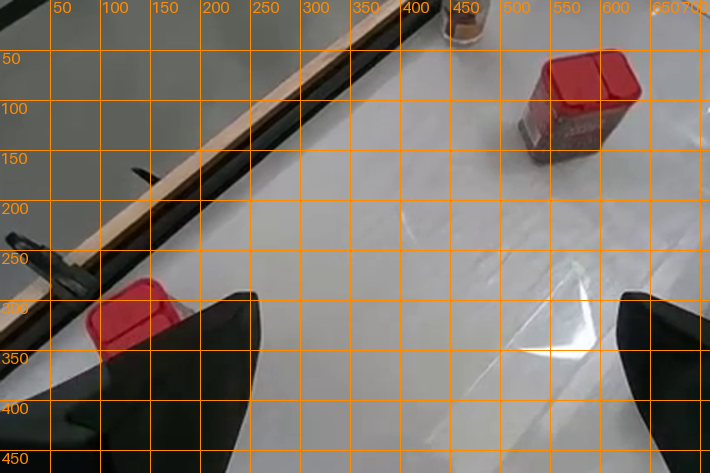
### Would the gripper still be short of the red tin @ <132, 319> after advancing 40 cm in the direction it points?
no

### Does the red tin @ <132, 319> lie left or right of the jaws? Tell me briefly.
Left.

